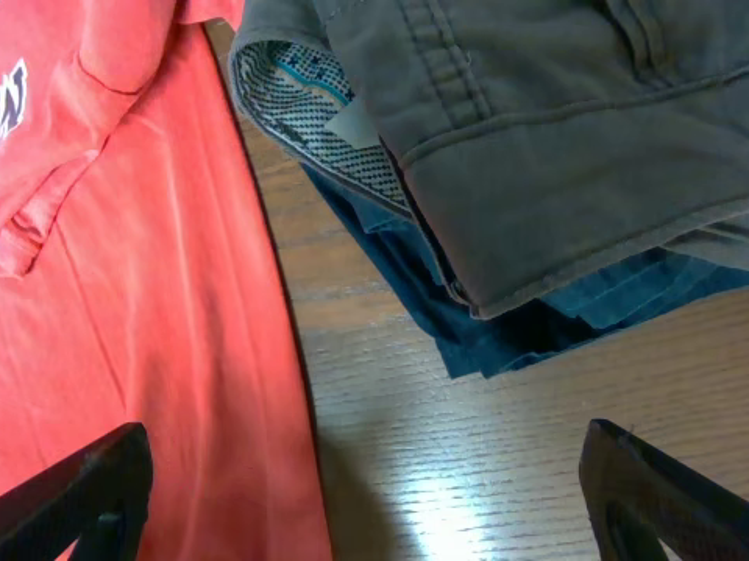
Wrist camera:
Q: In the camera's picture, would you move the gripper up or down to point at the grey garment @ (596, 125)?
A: Up.
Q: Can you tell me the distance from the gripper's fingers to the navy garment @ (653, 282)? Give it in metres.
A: Roughly 0.122 m.
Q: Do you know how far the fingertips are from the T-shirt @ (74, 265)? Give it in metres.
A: Roughly 0.246 m.
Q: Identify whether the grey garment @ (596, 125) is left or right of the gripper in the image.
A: Right.
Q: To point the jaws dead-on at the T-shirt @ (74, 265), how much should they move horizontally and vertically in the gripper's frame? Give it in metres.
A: Left: 0.160 m; down: 0.038 m.
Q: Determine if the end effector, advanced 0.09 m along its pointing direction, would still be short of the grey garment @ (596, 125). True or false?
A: False.
